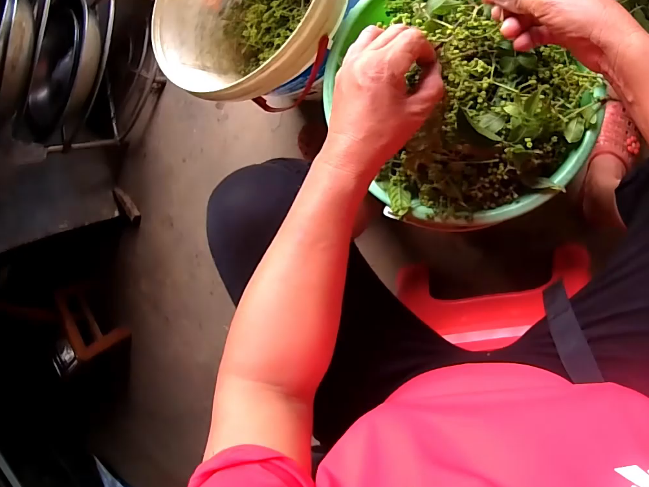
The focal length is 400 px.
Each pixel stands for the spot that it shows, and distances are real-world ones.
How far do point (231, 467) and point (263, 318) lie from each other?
0.123 meters

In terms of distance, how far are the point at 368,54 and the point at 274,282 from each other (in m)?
0.192

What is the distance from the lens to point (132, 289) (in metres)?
1.159

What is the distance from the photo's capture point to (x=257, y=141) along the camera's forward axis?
878mm

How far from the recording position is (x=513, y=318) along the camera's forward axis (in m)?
0.477

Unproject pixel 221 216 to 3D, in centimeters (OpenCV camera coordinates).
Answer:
(-10.3, -2.6, 38.5)

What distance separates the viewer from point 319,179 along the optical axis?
31.3 centimetres

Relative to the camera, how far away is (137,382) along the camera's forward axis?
124.7 centimetres

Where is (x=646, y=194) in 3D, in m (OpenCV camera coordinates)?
(0.317, -0.053, 0.300)

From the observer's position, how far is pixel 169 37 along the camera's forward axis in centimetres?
53.6

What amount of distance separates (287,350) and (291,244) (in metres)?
0.084

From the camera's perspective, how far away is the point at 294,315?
12.28 inches

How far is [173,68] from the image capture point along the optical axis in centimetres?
53.1

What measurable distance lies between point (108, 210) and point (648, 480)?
1328mm

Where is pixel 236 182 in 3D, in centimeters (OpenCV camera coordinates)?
(-9.0, -5.9, 39.0)

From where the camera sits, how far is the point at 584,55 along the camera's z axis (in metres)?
0.227
